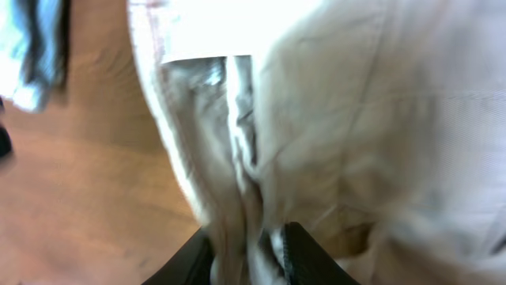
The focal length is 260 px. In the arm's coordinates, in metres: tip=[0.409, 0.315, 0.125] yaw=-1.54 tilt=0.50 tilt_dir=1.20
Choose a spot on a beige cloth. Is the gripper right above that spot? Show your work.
Beige cloth: pixel (334, 134)
Going straight down, the gripper lands at: (321, 154)
Gap right in the image: about 0.008 m
Gap up in the image: about 0.017 m
Image right, in the arm's axes = (cos(yaw), sin(yaw)) = (cos(-1.54), sin(-1.54)) = (0.031, -1.000)
Image up, in the arm's axes = (-sin(yaw), cos(yaw)) = (1.000, 0.031)
Move = gap right * image right + gap up * image up = 0.008 * (0.031, -1.000) + 0.017 * (1.000, 0.031) = (0.017, -0.007) m
Target = tip + move = (0.409, 0.315) + (0.017, -0.007) = (0.426, 0.308) m
Distance to move = sqrt(0.017^2 + (-0.007)^2) = 0.018 m
Lined up (within 0.02 m)? 0.018 < 0.02, so yes
